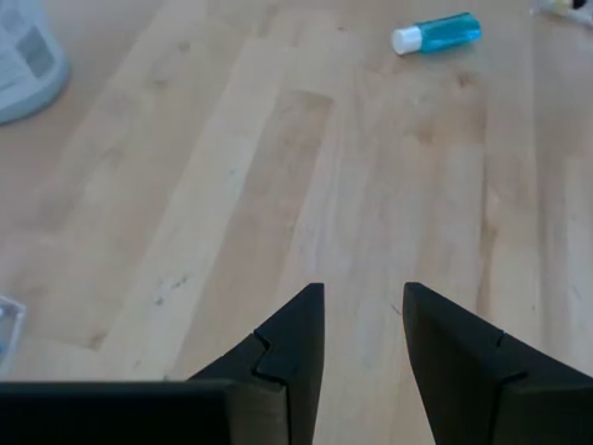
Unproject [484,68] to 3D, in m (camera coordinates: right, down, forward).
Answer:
(0.187, -0.152, 0.383)

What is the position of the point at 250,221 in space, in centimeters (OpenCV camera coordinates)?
(-3.3, 0.0, 29.5)

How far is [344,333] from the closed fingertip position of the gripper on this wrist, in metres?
0.16

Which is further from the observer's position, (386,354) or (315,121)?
(315,121)

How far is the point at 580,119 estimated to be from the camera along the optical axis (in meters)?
0.36

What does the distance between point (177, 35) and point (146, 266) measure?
0.23 m

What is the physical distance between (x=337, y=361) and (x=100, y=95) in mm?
283

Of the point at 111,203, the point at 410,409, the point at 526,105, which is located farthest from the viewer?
the point at 526,105

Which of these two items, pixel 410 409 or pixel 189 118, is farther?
pixel 189 118

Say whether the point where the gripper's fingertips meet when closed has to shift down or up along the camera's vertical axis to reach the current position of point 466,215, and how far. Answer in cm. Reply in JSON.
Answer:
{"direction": "up", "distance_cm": 2.5}

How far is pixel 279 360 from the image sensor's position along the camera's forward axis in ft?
0.21

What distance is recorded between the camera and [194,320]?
262 mm

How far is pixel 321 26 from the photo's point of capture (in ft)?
1.30

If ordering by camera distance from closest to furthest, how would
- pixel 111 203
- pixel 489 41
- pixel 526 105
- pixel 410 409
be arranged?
1. pixel 410 409
2. pixel 111 203
3. pixel 526 105
4. pixel 489 41

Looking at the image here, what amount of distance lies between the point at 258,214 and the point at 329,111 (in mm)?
116

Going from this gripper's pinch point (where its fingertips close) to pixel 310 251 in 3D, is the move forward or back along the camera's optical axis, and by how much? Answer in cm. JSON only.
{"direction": "forward", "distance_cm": 17.8}

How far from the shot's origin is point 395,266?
28.4cm

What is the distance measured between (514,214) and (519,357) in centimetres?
28.5

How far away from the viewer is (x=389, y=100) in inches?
14.02

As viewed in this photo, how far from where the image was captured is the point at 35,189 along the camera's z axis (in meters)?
0.30

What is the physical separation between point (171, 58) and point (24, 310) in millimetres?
234

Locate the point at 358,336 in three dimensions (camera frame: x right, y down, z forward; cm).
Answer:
(4.1, 7.5, 26.1)

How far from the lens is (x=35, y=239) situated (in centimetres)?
28.2

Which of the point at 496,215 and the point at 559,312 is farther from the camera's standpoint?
the point at 496,215

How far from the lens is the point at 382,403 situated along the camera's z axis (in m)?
0.24

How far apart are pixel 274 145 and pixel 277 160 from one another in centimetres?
1.5

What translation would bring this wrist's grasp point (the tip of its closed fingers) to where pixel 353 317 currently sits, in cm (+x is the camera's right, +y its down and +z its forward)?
(2.1, 4.3, 15.8)
